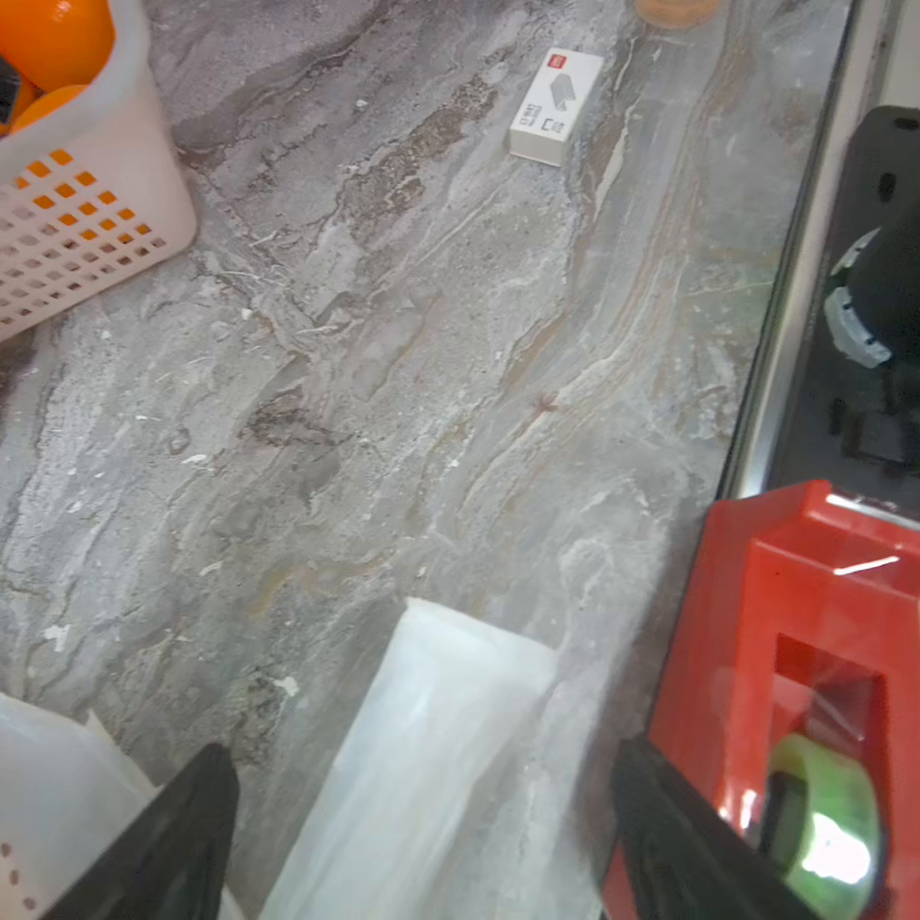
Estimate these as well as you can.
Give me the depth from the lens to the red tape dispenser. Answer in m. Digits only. 0.159
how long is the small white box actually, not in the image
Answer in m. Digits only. 0.061
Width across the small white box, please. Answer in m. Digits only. 0.031
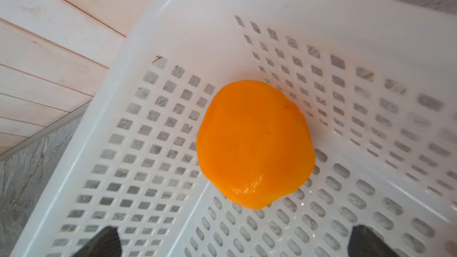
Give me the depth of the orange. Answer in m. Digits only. 0.137
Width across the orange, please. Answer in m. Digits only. 0.072
